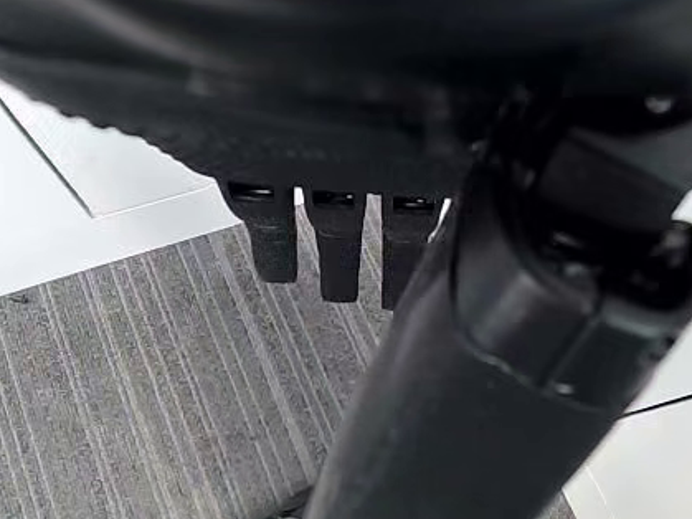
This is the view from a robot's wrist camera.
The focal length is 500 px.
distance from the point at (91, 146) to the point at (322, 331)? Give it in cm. ~30.7 cm
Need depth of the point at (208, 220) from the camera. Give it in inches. 26.8 in or so.
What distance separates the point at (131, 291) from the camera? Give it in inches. Roughly 26.5 in from the viewpoint.
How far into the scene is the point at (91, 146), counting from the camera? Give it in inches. Roughly 20.1 in from the viewpoint.
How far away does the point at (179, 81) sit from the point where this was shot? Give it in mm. Estimated at 57 mm.
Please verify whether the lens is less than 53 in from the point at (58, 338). Yes.
